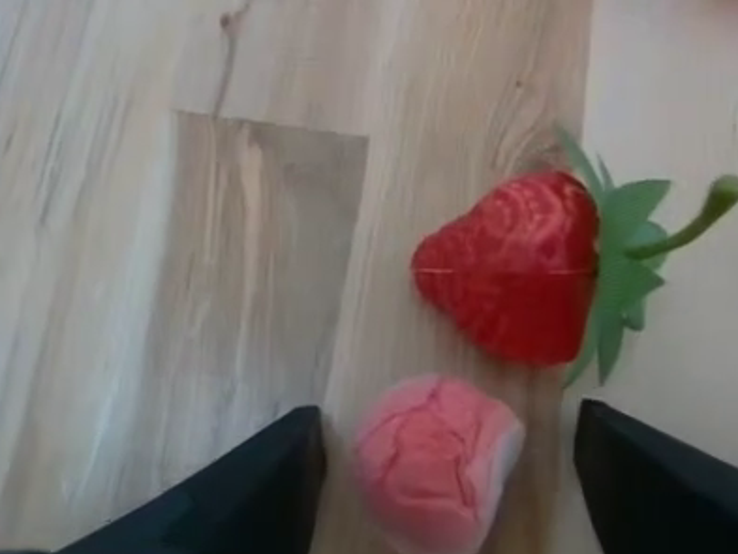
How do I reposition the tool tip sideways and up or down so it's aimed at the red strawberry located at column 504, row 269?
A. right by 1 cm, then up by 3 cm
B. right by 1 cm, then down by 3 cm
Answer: A.
